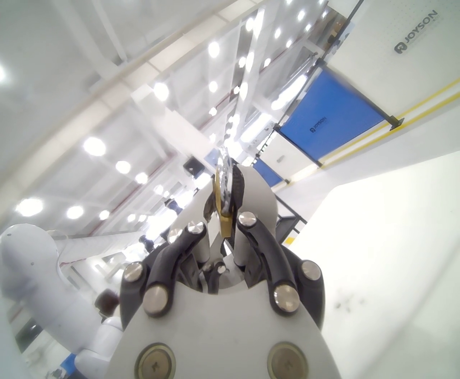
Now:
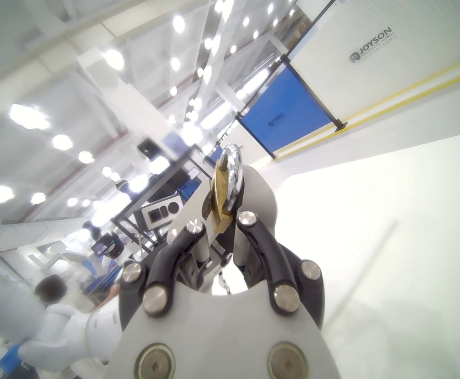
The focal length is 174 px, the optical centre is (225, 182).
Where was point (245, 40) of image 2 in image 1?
[278, 51]
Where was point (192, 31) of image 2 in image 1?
[226, 53]
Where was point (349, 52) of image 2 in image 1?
[393, 43]
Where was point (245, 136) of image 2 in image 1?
[285, 145]
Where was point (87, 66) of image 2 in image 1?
[139, 100]
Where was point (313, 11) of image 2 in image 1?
[347, 8]
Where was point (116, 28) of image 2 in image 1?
[161, 64]
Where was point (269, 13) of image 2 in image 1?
[300, 20]
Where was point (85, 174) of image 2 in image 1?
[142, 193]
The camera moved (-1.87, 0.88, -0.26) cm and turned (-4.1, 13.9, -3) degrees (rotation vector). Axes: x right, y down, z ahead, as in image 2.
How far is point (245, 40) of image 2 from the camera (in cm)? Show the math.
Match in image 1: (278, 51)
Lens distortion: too large to triangulate
Depth: about 444.2 cm
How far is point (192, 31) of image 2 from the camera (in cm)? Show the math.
Match in image 1: (226, 53)
Lens distortion: too large to triangulate
Depth: about 330.9 cm
